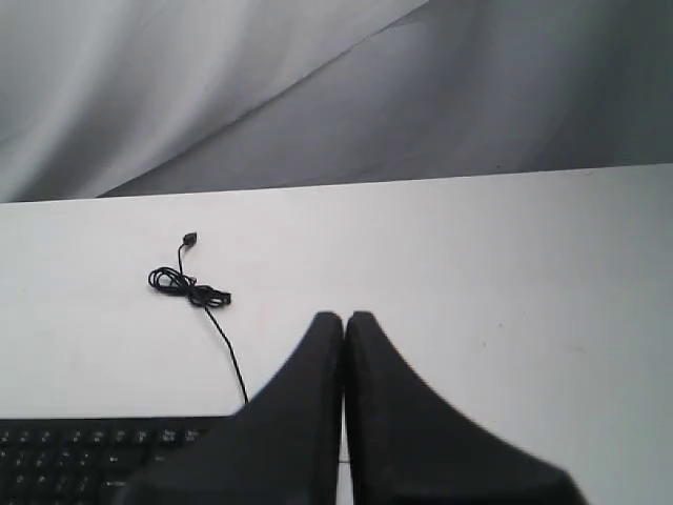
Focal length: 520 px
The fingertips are 279 mm off the tabletop.
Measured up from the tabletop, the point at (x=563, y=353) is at 0 mm.
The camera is 375 mm above the tabletop.
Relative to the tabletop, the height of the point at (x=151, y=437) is 23 mm.
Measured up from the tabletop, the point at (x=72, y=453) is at 24 mm.
